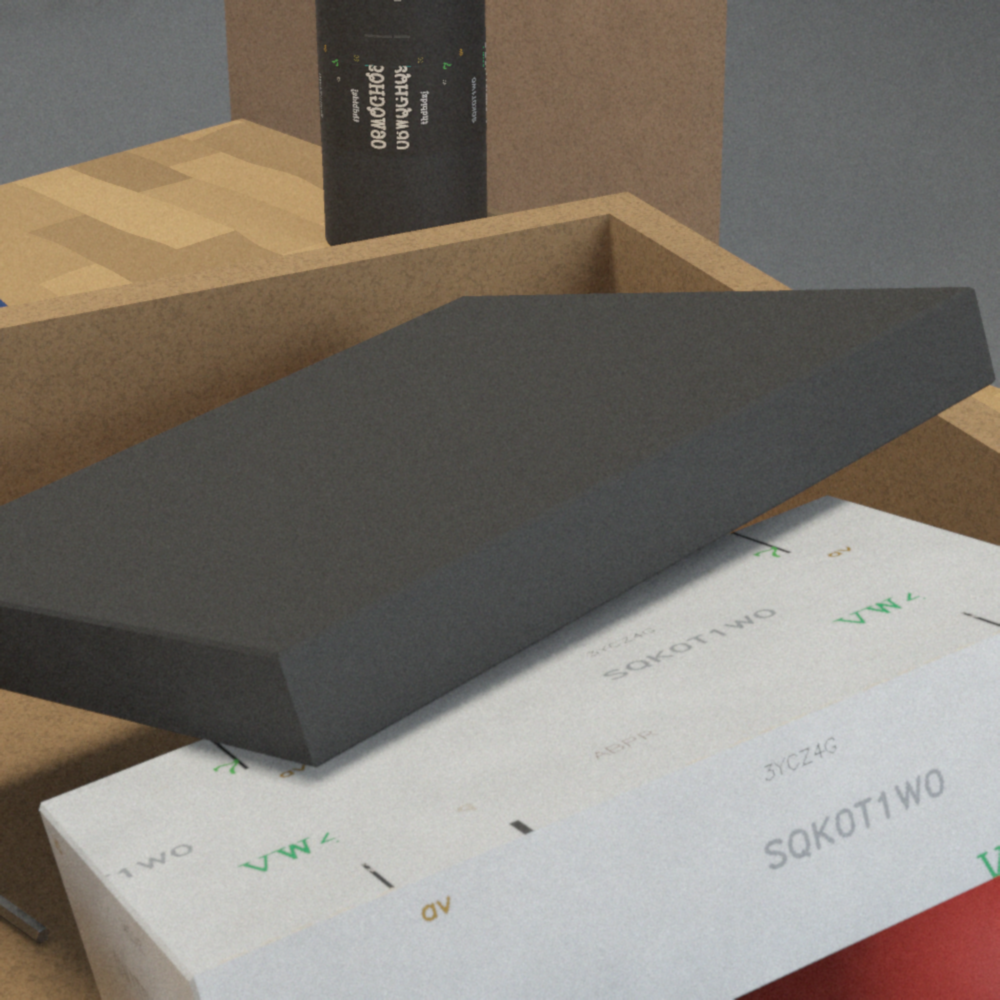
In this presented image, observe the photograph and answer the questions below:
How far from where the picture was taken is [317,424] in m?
0.57

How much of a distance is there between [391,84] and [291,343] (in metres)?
0.20

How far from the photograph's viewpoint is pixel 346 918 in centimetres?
37.0

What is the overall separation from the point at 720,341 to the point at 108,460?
154 mm

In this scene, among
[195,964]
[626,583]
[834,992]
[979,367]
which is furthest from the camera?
[979,367]

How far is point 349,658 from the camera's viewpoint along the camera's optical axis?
431mm

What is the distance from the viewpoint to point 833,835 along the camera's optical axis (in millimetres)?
402

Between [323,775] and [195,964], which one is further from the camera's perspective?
[323,775]

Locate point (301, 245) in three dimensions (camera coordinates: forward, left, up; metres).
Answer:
(0.911, 0.072, 0.093)

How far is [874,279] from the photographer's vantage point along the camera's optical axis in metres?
3.13

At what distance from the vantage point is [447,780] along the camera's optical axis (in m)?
0.41

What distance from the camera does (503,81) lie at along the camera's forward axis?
6.855 ft

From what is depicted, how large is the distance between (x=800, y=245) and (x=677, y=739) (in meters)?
2.89

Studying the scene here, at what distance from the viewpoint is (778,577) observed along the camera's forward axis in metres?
0.46

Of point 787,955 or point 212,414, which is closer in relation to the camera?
point 787,955

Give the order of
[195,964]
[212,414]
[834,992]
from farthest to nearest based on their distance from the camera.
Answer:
[212,414] > [834,992] > [195,964]

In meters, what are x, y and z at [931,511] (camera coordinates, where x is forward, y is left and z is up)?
(0.605, -0.105, -0.003)

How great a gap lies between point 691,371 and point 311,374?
134mm

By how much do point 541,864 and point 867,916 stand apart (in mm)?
61

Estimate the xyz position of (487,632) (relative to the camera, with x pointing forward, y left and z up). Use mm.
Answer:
(449, 2, -24)

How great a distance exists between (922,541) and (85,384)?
280 millimetres

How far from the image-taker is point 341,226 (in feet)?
2.95

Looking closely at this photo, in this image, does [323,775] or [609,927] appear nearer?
[609,927]
